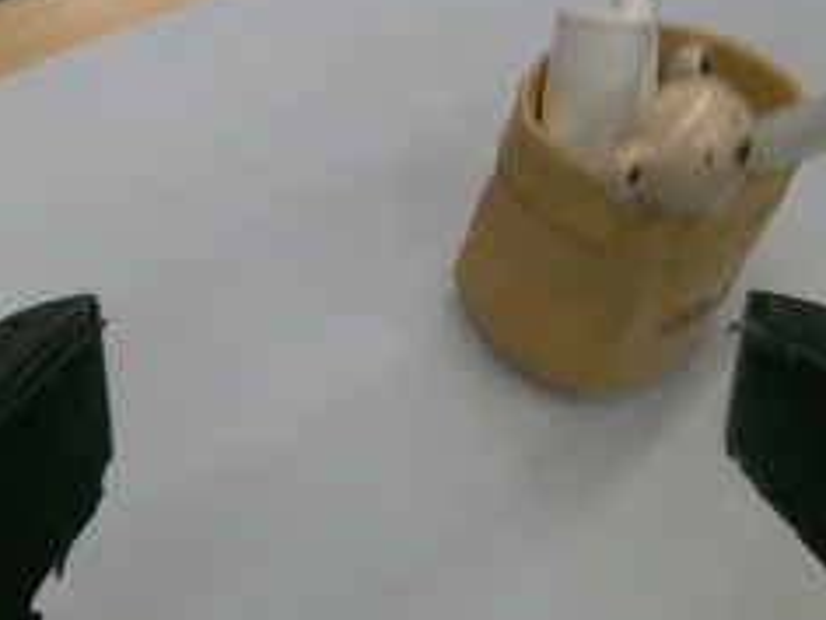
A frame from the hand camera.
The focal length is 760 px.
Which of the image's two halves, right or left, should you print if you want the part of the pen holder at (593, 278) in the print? right
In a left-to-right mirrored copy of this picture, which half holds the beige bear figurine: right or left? left
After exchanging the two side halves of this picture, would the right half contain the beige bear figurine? no
